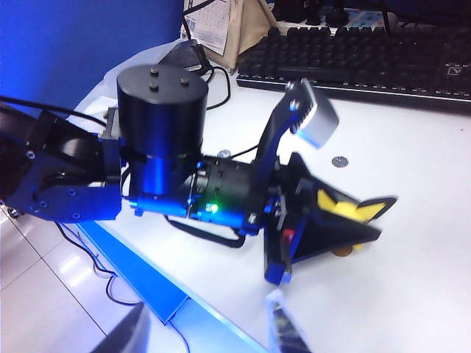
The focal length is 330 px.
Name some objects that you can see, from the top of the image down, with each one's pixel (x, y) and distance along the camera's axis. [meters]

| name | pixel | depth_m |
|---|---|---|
| black keyboard | [431, 68] | 0.422 |
| silver coin | [338, 161] | 0.393 |

